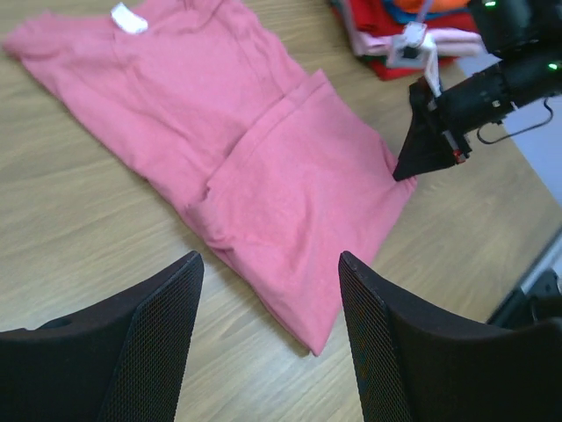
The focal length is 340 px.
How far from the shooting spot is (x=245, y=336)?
321mm

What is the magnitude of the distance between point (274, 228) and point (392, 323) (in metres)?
0.30

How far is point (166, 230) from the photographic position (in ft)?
1.07

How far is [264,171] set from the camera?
39.8cm

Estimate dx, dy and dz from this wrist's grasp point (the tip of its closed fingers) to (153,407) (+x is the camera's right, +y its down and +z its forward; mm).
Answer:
(-29, 34, -56)

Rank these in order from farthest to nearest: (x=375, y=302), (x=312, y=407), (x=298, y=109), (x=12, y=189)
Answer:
(x=298, y=109), (x=312, y=407), (x=12, y=189), (x=375, y=302)

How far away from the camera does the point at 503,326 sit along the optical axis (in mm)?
462

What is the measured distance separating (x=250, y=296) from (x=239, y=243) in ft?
0.18

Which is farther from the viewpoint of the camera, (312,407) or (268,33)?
(268,33)

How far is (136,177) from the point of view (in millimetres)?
334

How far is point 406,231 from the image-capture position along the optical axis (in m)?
0.46

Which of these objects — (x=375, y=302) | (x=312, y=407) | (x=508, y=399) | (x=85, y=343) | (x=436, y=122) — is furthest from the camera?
(x=436, y=122)

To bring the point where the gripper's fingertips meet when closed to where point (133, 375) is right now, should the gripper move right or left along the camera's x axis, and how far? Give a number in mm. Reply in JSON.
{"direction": "left", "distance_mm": 30}

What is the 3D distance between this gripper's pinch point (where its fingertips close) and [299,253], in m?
0.23

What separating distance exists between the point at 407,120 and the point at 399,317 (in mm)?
536

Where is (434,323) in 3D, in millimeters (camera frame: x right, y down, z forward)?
(32, 23, 73)

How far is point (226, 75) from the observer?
1.401 ft

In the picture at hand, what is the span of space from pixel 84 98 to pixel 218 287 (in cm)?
22.9

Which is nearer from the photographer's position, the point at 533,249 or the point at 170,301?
the point at 170,301

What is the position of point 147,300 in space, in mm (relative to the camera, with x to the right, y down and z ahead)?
(-37, 23, 92)

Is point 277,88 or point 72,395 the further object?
point 277,88

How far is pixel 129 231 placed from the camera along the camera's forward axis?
312mm

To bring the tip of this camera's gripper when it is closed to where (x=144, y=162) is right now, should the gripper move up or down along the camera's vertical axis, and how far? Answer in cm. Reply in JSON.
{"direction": "up", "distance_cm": 7.1}

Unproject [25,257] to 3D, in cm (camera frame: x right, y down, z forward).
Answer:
(-20.7, 3.4, 27.2)

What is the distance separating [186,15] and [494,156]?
1.850ft

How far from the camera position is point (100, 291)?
11.23 inches

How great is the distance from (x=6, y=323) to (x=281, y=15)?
50.7 cm
